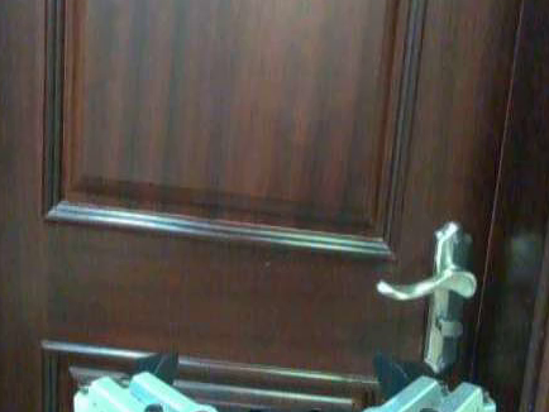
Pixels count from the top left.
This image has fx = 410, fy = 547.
How far is point 5,65 from me, looking through this camera (millimetres)? Roughly 489 mm.
depth of point 502,233
I need it in millimetres. The camera is 507 mm from point 502,233.
What depth would a depth sensor at the camera report for point 111,34 (millimetres)? 498 mm or so.
Give me the depth of point 281,140. I need it in millimetres. The camera is 519 mm from point 281,140.
What is the Euclidean distance between point 87,315 and point 385,311 (millimetres)? My estimate is 387 mm.
So how far away from us is point 87,315 in this picture (millimetres)? Estimated at 523 mm.
